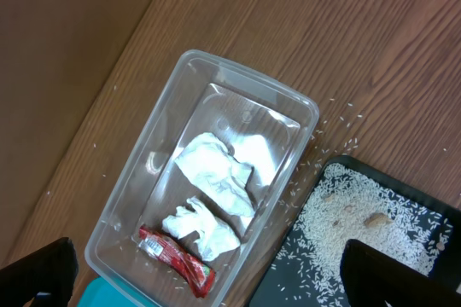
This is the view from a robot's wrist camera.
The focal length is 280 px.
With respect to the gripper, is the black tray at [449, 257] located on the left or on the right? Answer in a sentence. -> Compared with the jaws, the black tray at [449, 257] is off to the right.
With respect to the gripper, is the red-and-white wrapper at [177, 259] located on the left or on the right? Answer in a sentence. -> Compared with the jaws, the red-and-white wrapper at [177, 259] is off to the left.
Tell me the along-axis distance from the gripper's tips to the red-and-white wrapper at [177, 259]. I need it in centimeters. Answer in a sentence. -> To be level with the red-and-white wrapper at [177, 259], the gripper must still advance 23.8 cm.
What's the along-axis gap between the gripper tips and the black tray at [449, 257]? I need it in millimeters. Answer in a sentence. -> The forward distance from the fingertips along the tool axis to the black tray at [449, 257] is 183 mm.
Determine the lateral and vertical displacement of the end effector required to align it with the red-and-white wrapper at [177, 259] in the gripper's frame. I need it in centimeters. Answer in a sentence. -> To line the gripper up with the red-and-white wrapper at [177, 259] in its own frame, it should move 4.6 cm to the left and 24.7 cm down.
